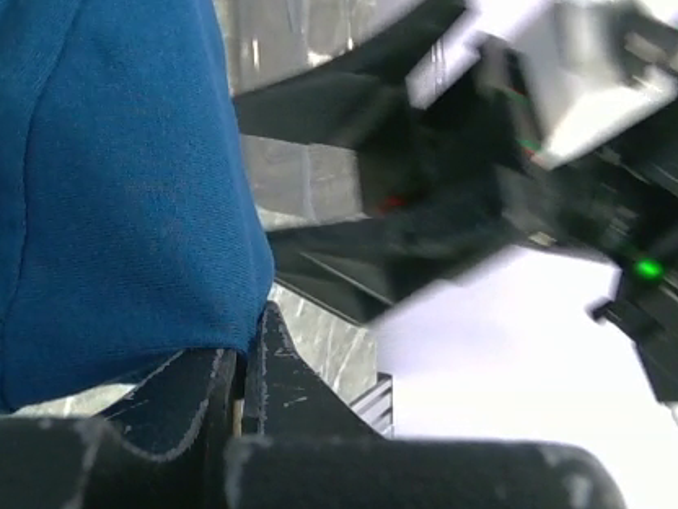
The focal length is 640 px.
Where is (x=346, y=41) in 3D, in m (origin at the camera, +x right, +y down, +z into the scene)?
(0.008, -0.241, 0.718)

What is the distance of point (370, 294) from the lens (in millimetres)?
269

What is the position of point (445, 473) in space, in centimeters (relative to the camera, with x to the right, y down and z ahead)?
(0.5, 1.1, 3.3)

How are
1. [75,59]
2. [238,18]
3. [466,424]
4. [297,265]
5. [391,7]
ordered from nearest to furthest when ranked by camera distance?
[75,59] → [297,265] → [238,18] → [391,7] → [466,424]

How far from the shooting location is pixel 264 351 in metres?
0.11

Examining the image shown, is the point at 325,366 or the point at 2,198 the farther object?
the point at 325,366

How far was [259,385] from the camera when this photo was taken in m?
0.09

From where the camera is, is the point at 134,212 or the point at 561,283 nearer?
the point at 134,212

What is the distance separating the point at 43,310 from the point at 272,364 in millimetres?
45

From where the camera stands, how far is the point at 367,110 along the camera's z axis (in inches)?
11.48

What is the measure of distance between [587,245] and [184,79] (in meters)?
0.23

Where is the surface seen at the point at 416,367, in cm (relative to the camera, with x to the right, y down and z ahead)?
(10.2, 15.1, 87.4)

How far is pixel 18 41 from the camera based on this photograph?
0.336ft

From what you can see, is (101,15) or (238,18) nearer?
(101,15)

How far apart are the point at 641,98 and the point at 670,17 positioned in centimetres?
2.9

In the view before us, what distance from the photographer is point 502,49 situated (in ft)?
0.85

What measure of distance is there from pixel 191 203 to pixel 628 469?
79.2cm

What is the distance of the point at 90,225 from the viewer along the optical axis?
109 millimetres

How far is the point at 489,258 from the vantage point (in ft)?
0.77

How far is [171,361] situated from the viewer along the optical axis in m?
0.10

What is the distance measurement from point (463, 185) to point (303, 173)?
434mm

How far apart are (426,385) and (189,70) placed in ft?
2.62

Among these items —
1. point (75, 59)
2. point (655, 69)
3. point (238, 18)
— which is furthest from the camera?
point (238, 18)
